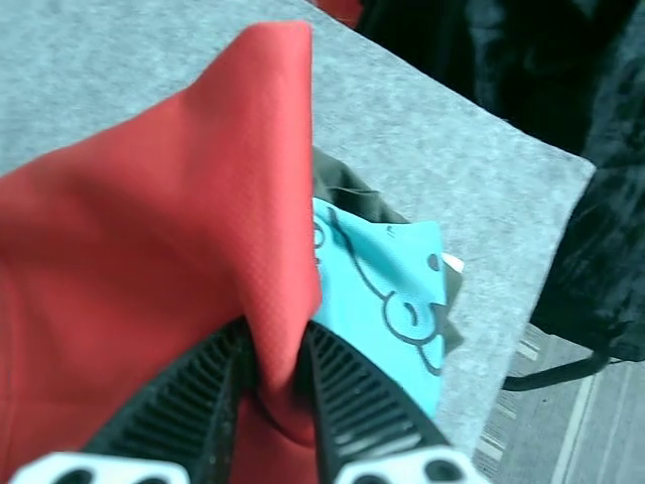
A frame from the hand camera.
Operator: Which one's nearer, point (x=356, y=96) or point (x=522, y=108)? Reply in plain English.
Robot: Looking at point (x=356, y=96) and point (x=522, y=108), what sits nearer the lens is point (x=356, y=96).
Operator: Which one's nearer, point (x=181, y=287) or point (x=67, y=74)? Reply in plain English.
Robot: Looking at point (x=181, y=287) and point (x=67, y=74), what sits nearer the lens is point (x=181, y=287).
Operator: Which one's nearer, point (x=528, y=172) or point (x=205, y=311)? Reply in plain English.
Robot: Looking at point (x=528, y=172) and point (x=205, y=311), what sits nearer the lens is point (x=205, y=311).
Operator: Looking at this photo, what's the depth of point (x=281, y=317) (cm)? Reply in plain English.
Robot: In camera coordinates, point (x=281, y=317) has a depth of 11.6 cm.
